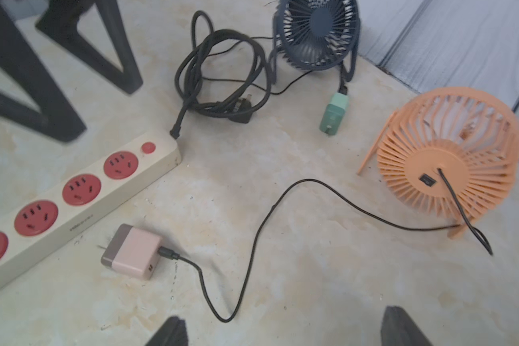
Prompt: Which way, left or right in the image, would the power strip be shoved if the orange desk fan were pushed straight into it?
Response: left

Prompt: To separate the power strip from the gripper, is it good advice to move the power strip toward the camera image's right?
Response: no

